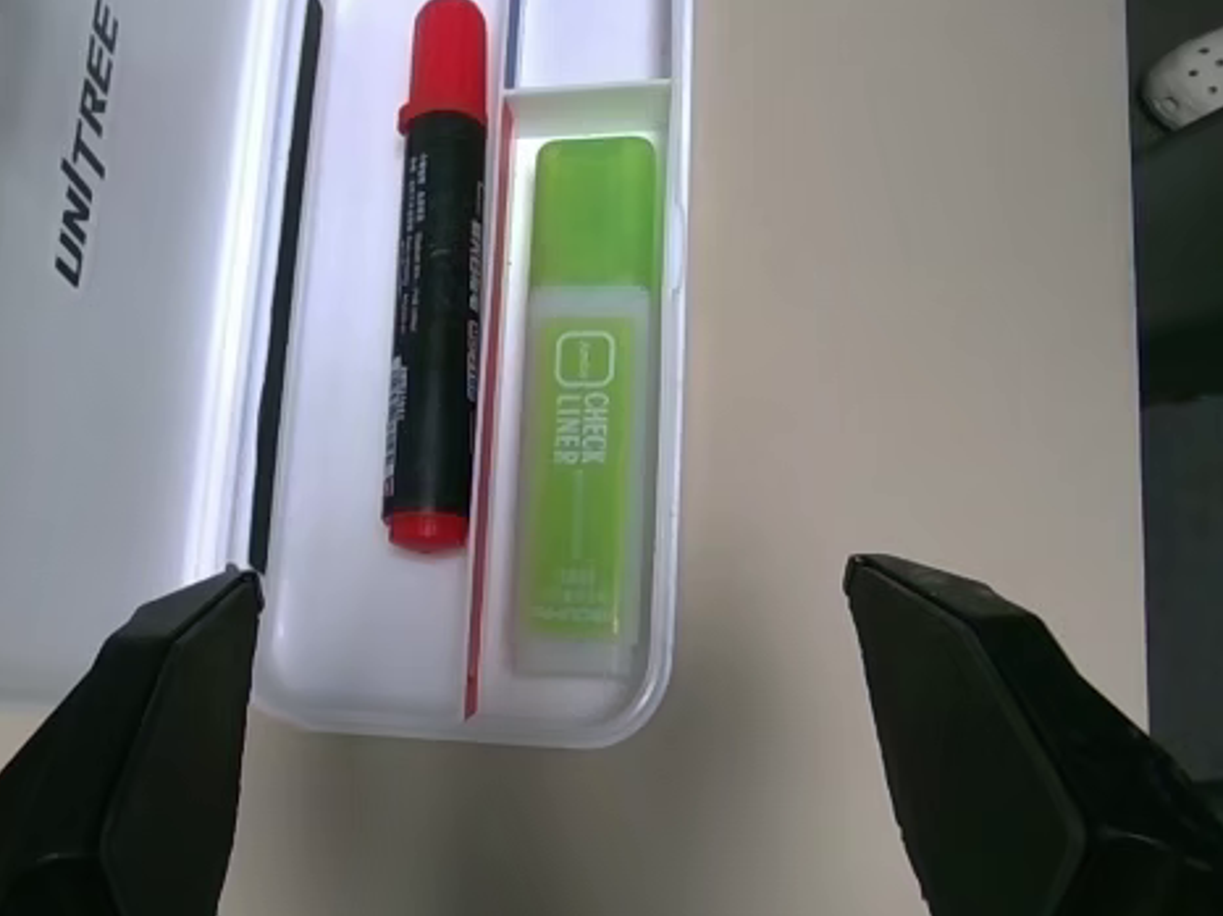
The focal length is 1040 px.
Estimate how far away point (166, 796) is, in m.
0.092
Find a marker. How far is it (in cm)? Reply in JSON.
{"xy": [444, 114], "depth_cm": 21.9}
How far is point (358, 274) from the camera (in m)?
0.226
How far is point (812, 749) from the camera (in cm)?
19.3
